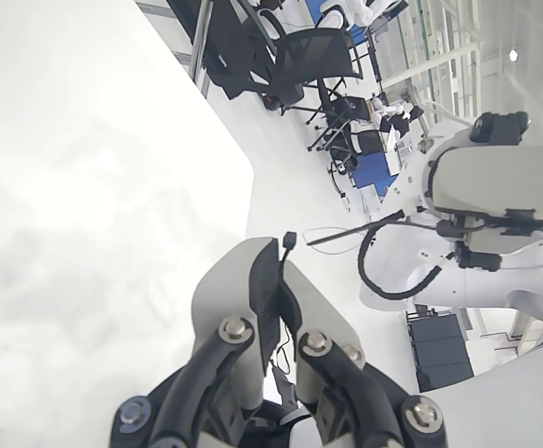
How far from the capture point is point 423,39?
16.806 ft

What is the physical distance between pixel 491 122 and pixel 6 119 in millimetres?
353

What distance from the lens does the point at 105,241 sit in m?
0.303

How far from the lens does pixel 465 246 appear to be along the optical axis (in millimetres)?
163

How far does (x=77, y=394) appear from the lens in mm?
230

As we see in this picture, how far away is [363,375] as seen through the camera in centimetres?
7.4

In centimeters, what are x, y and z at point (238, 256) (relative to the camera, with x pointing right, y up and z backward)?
(-1.2, -1.2, -11.3)

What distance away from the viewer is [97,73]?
0.363 meters

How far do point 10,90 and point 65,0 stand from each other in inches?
6.28

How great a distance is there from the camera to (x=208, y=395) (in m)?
0.070

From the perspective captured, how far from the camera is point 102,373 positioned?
25.3 centimetres

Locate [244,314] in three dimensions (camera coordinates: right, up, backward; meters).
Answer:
(-0.009, -0.030, -0.095)

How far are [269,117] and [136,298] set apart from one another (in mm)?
2725

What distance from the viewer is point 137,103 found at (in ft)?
1.348

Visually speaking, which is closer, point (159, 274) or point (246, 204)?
point (159, 274)

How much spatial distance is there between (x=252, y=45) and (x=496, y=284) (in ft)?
3.999

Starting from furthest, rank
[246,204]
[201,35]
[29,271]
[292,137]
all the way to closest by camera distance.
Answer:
[292,137] → [201,35] → [246,204] → [29,271]

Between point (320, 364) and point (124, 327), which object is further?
point (124, 327)

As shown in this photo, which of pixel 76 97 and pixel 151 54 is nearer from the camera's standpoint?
pixel 76 97

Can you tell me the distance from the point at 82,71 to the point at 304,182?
2860 millimetres

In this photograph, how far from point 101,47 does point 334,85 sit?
3.406 m

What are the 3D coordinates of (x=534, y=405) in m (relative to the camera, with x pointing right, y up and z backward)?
(0.320, -0.218, -0.312)

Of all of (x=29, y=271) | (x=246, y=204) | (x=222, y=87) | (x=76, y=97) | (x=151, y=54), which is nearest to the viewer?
(x=29, y=271)
